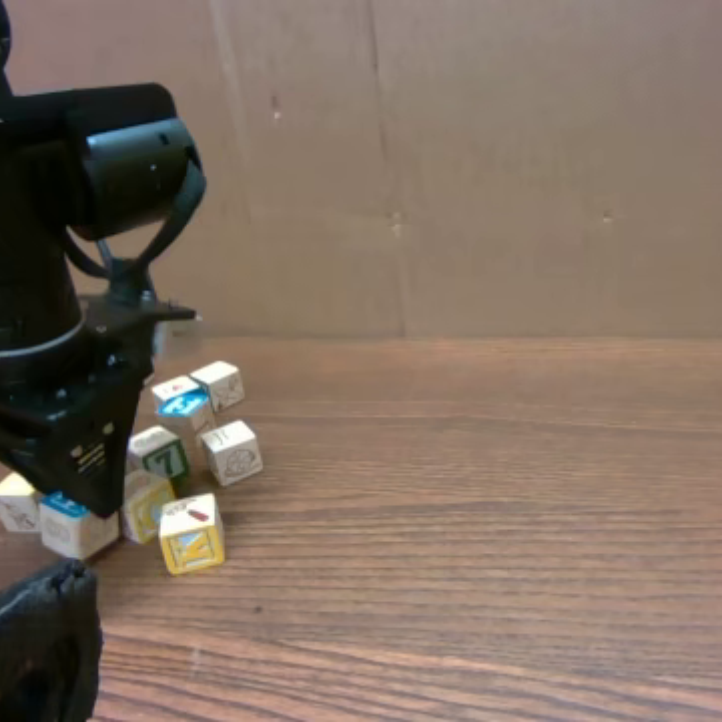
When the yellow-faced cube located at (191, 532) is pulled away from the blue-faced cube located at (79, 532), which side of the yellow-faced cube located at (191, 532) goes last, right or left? left
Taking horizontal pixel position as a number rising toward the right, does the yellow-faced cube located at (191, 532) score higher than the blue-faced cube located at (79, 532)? yes
